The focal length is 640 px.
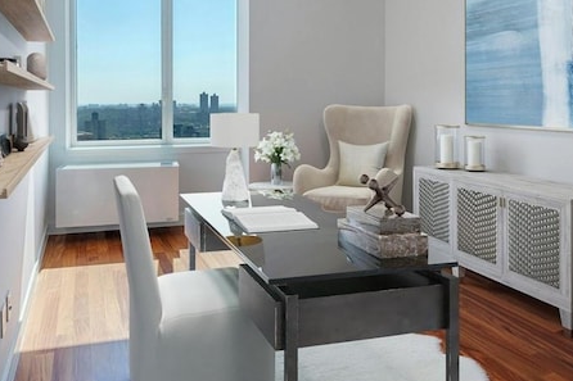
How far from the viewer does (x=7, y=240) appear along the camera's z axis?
8.99ft

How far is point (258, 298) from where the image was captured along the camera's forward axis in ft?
6.56

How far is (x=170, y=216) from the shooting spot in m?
5.73

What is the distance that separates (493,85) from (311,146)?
1.92m

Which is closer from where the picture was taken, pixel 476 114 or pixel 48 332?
pixel 48 332

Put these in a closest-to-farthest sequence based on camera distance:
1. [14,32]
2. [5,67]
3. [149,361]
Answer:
[5,67]
[149,361]
[14,32]

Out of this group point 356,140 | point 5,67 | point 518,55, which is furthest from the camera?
point 356,140

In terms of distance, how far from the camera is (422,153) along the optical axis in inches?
203

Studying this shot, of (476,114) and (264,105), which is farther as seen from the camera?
(264,105)

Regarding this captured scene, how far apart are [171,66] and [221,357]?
427 centimetres

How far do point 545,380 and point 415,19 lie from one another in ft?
11.1

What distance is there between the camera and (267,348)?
233cm

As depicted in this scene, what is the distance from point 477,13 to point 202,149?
2869mm

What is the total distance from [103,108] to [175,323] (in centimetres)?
414

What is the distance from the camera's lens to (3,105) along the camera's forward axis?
103 inches

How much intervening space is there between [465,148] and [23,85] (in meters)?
2.88

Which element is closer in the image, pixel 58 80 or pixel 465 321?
pixel 465 321

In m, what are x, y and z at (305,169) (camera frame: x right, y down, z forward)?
(0.15, -0.16, 5.08)

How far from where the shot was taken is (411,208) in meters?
5.50

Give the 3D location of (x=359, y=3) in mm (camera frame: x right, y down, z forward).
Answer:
(652, -1688, 5627)

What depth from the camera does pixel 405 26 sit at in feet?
17.5

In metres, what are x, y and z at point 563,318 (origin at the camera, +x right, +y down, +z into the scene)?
(1.36, 0.63, 3.09)

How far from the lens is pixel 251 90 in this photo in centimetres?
544
